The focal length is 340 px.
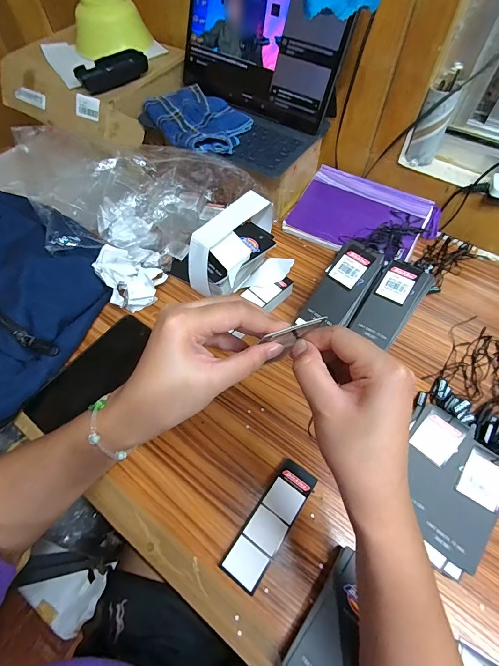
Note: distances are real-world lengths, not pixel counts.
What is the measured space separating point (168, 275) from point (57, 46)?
505mm

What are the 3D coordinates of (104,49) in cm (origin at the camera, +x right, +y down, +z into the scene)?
(-25.1, -49.1, 56.9)

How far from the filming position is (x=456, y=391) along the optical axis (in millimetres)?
413

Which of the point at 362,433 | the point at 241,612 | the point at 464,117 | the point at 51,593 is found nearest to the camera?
the point at 362,433

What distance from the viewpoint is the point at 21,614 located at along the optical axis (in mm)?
1020

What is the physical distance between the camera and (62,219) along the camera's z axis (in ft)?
1.457

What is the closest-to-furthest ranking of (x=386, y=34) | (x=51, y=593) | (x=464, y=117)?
(x=386, y=34) → (x=464, y=117) → (x=51, y=593)

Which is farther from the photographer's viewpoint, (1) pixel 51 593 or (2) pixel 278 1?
(1) pixel 51 593

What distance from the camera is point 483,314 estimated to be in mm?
474

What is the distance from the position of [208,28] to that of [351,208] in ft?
1.174

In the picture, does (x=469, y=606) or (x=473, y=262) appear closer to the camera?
(x=469, y=606)

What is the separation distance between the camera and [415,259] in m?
0.525

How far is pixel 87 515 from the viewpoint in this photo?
1.751ft

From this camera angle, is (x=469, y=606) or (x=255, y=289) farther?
(x=255, y=289)

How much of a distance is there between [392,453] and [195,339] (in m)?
0.128

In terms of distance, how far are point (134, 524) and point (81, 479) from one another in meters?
0.121

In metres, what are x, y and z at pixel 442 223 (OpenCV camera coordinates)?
(0.317, -0.180, 0.552)

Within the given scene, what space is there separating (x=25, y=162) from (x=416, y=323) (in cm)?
69.9

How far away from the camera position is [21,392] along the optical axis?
0.391m

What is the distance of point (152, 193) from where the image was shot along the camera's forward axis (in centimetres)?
50.9

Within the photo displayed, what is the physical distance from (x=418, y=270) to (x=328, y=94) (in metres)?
0.286

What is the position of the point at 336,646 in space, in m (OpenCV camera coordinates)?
(0.073, 0.261, 0.285)

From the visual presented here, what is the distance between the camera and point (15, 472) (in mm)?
259
